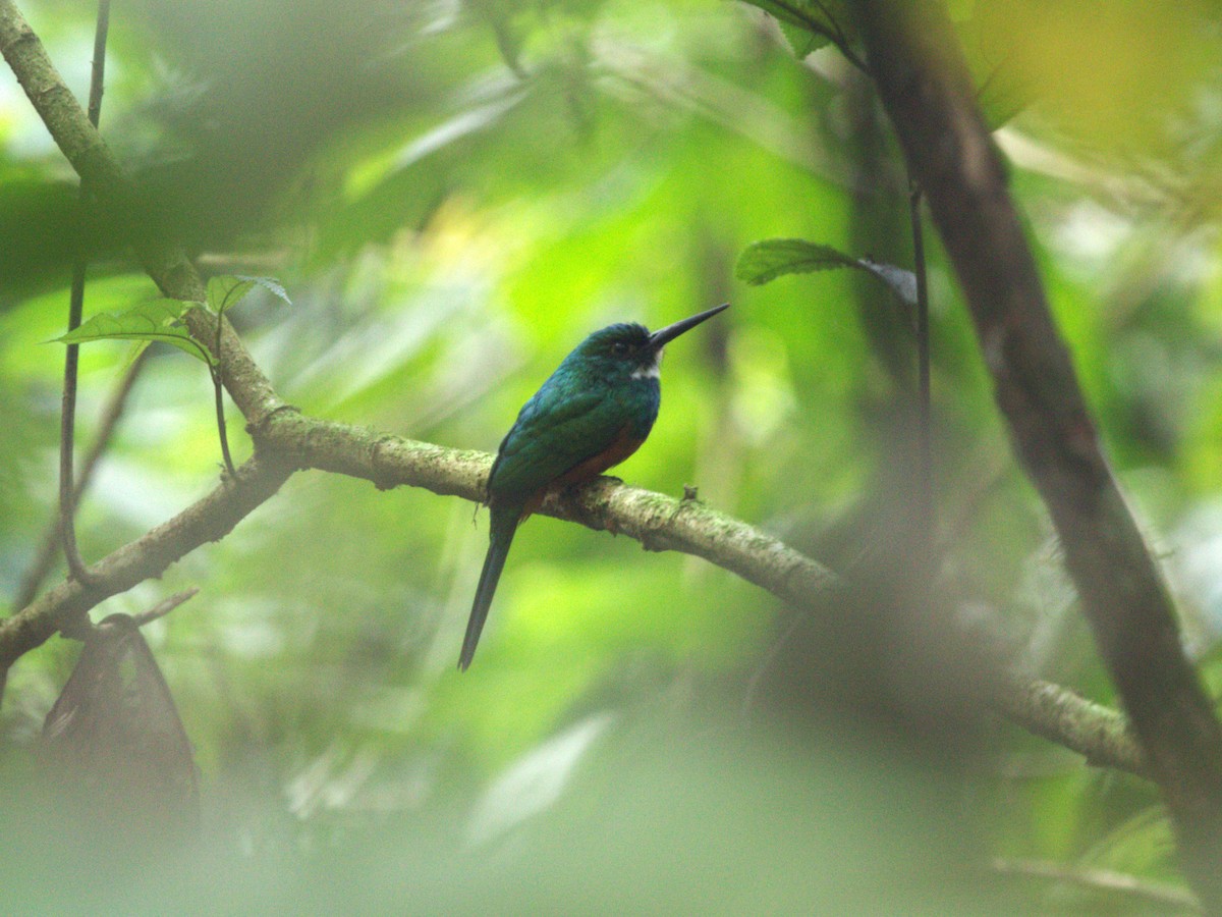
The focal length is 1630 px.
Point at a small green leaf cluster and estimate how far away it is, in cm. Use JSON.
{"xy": [170, 318], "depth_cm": 84.8}
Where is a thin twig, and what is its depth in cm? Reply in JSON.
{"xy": [923, 371], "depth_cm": 66.5}
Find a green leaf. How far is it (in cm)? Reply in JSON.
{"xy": [817, 259], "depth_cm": 83.5}
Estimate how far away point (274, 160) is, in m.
0.48
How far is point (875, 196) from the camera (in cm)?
84.9
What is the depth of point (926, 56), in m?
0.48
